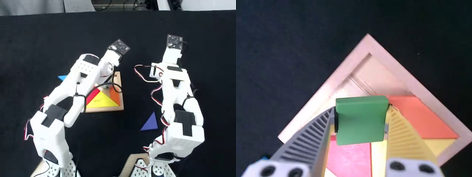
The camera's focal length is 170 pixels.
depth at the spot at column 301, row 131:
3.9 inches
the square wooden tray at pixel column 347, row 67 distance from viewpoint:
5.3 inches
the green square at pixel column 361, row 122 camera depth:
4.9 inches
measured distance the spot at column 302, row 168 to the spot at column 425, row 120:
4.1 inches
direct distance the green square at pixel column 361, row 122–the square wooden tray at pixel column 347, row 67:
1.8 inches
